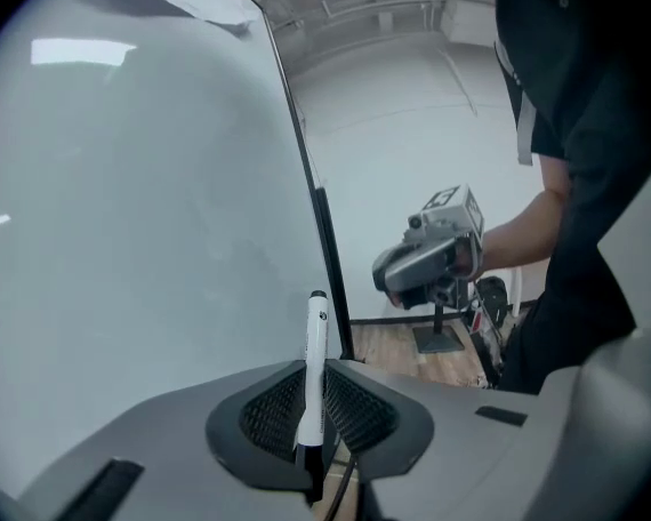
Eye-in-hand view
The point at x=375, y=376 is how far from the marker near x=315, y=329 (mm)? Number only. 48
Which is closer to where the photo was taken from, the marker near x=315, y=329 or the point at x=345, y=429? point at x=345, y=429
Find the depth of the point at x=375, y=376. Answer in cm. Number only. 7.8
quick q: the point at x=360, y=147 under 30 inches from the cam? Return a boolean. False
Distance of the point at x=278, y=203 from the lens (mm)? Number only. 199
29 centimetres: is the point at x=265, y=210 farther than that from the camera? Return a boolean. False
